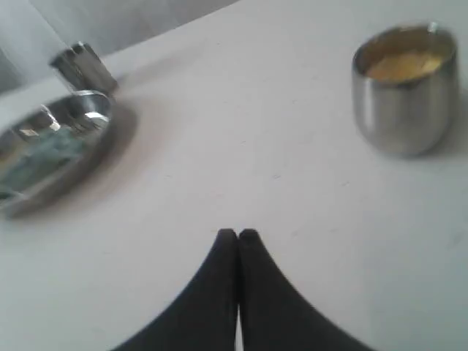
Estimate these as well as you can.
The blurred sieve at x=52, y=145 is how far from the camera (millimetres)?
485 mm, roughly.
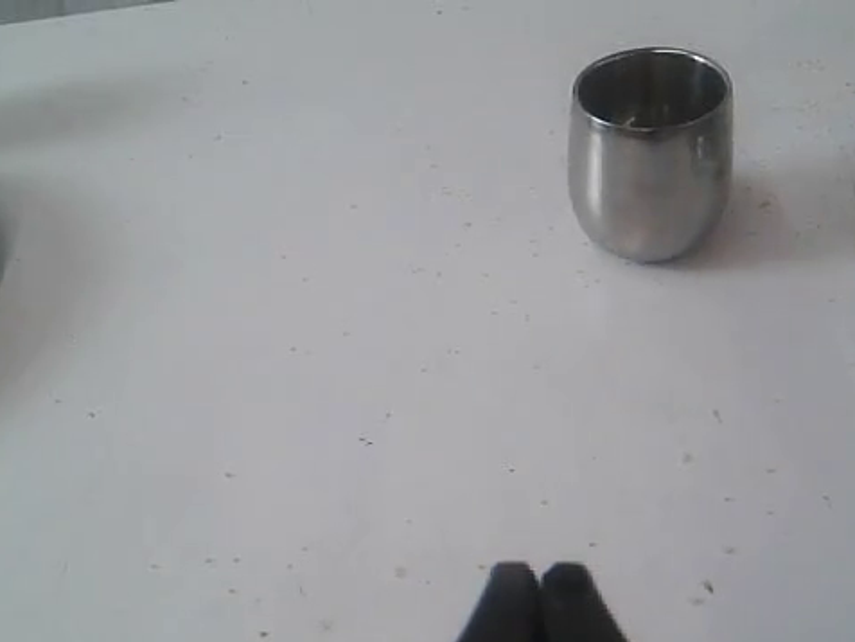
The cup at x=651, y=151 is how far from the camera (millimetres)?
382 mm, roughly.
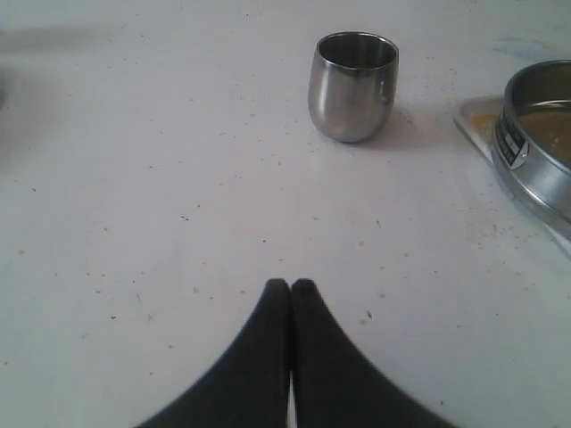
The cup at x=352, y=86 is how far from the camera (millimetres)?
361 mm, roughly.
